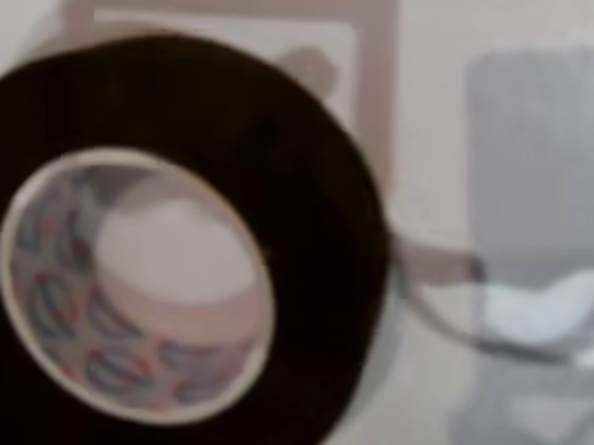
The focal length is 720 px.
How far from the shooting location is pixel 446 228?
11.7cm

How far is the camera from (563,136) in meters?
0.10

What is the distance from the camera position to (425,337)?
12.7 cm

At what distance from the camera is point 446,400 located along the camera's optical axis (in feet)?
0.43

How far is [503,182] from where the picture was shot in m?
0.11

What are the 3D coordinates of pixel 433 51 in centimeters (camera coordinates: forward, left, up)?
(10.4, -2.0, 2.5)

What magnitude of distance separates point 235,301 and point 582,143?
68mm

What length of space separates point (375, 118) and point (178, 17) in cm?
3.5

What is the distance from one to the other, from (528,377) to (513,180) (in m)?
0.04

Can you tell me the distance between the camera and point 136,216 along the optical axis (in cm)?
13.5

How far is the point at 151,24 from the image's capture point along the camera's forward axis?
11.7 cm

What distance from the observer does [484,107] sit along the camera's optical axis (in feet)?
0.35

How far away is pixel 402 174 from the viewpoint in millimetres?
115

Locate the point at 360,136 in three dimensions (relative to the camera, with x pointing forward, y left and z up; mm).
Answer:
(114, -10, 14)

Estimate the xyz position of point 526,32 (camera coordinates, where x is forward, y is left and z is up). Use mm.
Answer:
(99, -32, 27)

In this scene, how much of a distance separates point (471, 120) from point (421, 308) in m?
0.04
